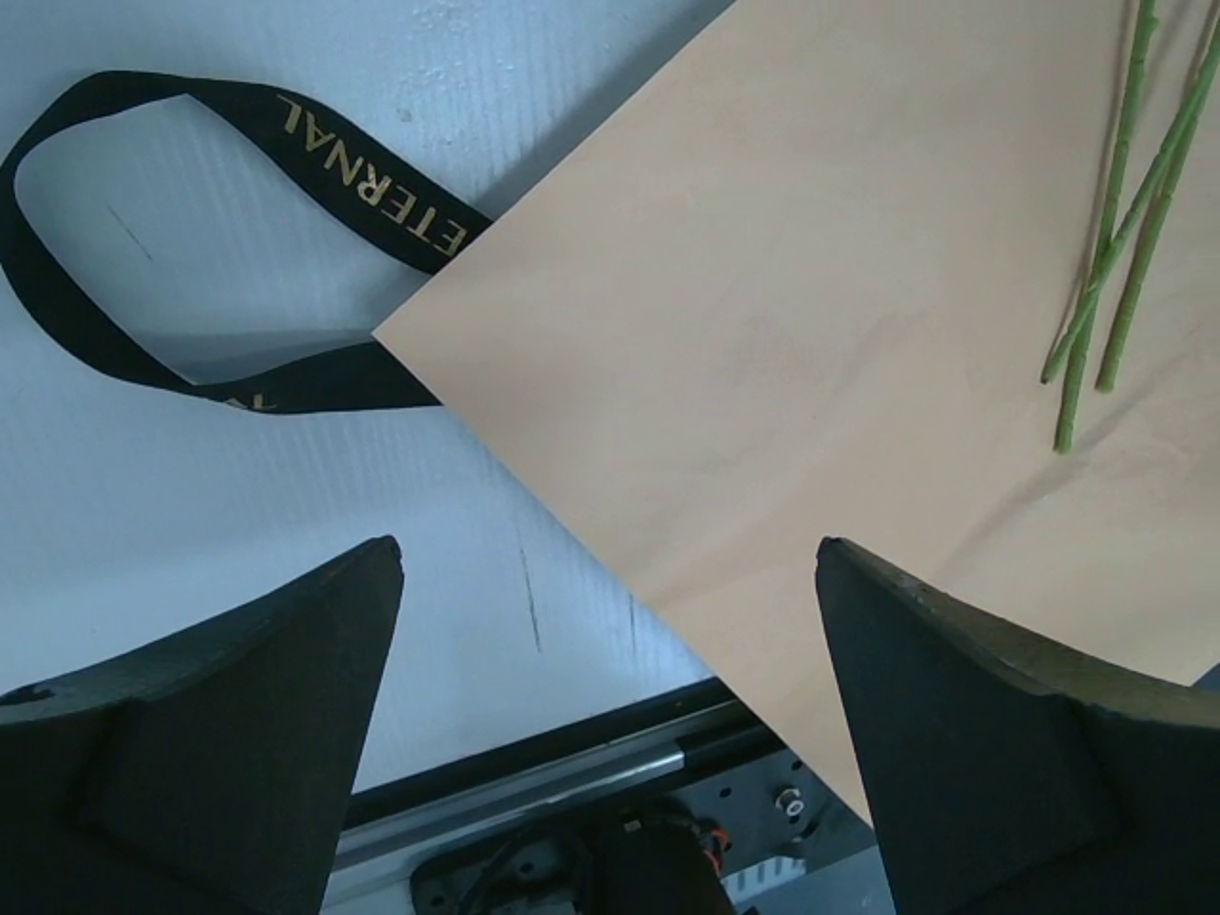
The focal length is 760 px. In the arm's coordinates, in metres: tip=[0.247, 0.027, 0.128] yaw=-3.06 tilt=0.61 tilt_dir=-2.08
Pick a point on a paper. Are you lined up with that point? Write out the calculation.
Paper: pixel (759, 328)
Spot straight below the gripper: (490, 405)
Error right in the image ≈ 0.098 m
Error up in the image ≈ 0.016 m
Image right, in the arm's axes = (cos(yaw), sin(yaw)) = (cos(-3.06), sin(-3.06)) = (-0.997, -0.082)
Image up, in the arm's axes = (-sin(yaw), cos(yaw)) = (0.082, -0.997)
Move = error right · image right + error up · image up = 0.098 · (-0.997, -0.082) + 0.016 · (0.082, -0.997) = (-0.096, -0.024) m
New position = tip + move = (0.247, 0.027) + (-0.096, -0.024) = (0.151, 0.003) m
Distance to move = √((-0.096)² + (-0.024)²) = 0.099 m
Lined up (within 0.02 m)? 0.099 ≥ 0.02, so no
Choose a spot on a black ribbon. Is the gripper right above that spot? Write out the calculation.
Black ribbon: pixel (391, 204)
Spot straight below the gripper: (490, 405)
Error right in the image ≈ -0.022 m
Error up in the image ≈ 0.060 m
Image right, in the arm's axes = (cos(yaw), sin(yaw)) = (cos(-3.06), sin(-3.06)) = (-0.997, -0.082)
Image up, in the arm's axes = (-sin(yaw), cos(yaw)) = (0.082, -0.997)
Move = error right · image right + error up · image up = -0.022 · (-0.997, -0.082) + 0.060 · (0.082, -0.997) = (0.027, -0.058) m
New position = tip + move = (0.247, 0.027) + (0.027, -0.058) = (0.274, -0.031) m
Distance to move = √(0.027² + (-0.058)²) = 0.064 m
Lined up (within 0.02 m)? 0.064 ≥ 0.02, so no
